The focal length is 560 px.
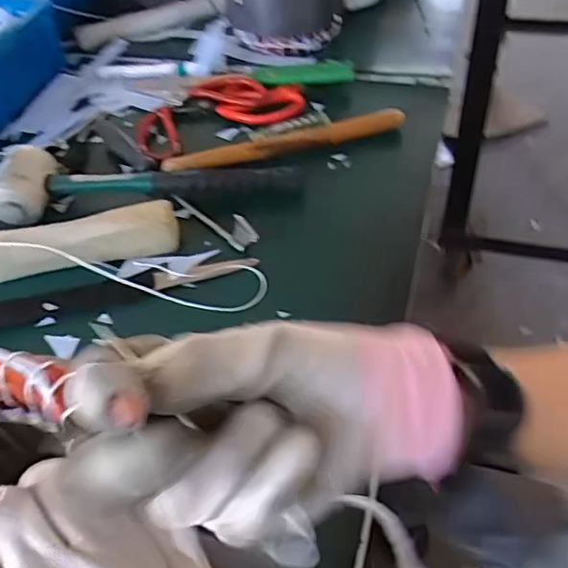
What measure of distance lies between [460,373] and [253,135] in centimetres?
39.5

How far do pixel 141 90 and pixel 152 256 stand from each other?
271mm

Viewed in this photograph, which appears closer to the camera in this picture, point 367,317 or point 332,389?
point 332,389

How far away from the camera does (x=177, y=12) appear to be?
0.788m

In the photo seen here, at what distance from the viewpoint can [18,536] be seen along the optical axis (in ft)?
0.593

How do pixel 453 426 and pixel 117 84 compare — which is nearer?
pixel 453 426

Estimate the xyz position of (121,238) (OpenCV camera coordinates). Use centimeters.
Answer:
(-13.5, -3.8, 47.0)

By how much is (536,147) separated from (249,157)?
4.650 ft

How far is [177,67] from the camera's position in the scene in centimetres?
66.9

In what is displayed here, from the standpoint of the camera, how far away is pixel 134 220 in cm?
46.3

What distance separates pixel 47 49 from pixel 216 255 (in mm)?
362

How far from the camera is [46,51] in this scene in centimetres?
64.7

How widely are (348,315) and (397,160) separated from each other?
0.220 metres

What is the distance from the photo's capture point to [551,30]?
181.0 cm

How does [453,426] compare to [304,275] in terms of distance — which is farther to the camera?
[304,275]

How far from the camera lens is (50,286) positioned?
1.587 ft

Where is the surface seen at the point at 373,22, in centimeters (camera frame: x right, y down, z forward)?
(12.6, -36.5, 78.3)

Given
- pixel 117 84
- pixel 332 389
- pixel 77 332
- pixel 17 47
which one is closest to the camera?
pixel 332 389

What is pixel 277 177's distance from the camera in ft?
1.702

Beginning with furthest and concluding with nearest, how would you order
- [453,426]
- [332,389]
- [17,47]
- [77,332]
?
[17,47] → [77,332] → [453,426] → [332,389]

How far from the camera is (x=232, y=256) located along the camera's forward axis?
48.2 cm

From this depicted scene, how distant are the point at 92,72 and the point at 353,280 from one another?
41.0 cm

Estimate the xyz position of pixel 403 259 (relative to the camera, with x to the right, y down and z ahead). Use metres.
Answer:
(0.149, -0.031, 0.691)
